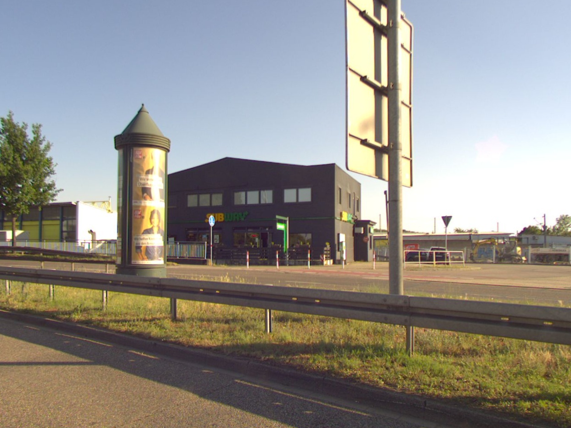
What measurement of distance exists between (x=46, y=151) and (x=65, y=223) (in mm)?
18443

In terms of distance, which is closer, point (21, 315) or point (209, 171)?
point (21, 315)

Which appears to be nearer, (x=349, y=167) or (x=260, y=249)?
(x=349, y=167)

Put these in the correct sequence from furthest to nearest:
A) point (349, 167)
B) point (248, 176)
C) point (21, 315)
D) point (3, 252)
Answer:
1. point (248, 176)
2. point (3, 252)
3. point (21, 315)
4. point (349, 167)

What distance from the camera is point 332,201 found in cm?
3461

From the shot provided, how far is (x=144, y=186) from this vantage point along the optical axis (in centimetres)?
1327

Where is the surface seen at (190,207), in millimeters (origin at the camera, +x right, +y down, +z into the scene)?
(-8080, -574, 38766)

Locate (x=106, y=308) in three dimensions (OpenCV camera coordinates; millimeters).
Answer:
(-3380, 1736, 8372)

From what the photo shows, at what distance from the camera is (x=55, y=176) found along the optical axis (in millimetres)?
33140

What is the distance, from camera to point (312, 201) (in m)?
34.9

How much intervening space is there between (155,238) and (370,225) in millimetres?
29788

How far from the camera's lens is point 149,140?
43.9 ft

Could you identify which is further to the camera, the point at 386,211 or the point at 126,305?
the point at 126,305

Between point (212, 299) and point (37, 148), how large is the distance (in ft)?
103

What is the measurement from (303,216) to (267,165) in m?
5.01

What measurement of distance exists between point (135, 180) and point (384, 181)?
8140 millimetres

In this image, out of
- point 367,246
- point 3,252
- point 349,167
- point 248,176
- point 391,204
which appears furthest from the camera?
point 367,246

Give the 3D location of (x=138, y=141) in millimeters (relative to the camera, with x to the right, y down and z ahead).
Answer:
(-4323, -2058, 13243)

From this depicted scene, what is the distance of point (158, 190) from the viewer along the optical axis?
1366 cm

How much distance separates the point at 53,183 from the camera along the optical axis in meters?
32.4

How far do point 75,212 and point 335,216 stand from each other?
29954 mm

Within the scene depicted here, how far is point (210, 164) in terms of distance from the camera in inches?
1500

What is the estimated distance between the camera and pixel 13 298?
10.4 metres
